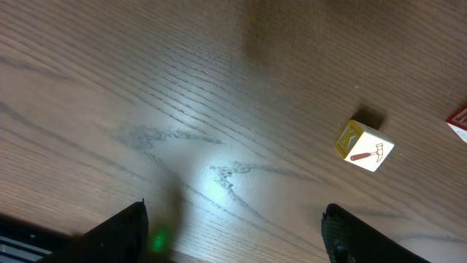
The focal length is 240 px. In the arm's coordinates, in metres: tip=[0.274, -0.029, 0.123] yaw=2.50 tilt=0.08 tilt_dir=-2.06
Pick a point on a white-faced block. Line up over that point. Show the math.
White-faced block: pixel (363, 145)
Going straight down, the gripper lands at: (236, 115)
Offset right in the image ≈ 0.106 m
Offset up in the image ≈ -0.015 m
Image right, in the arm's axes = (cos(yaw), sin(yaw)) = (cos(2.50), sin(2.50)) = (-0.801, 0.598)
Image up, in the arm's axes = (-sin(yaw), cos(yaw)) = (-0.598, -0.801)
Move = offset right · image right + offset up · image up = 0.106 · (-0.801, 0.598) + (-0.015) · (-0.598, -0.801) = (-0.076, 0.075) m
New position = tip + move = (0.274, -0.029) + (-0.076, 0.075) = (0.198, 0.046) m
Distance to move = √((-0.076)² + 0.075²) = 0.107 m
Lined up before moving (within 0.02 m)? 0.107 ≥ 0.02, so no
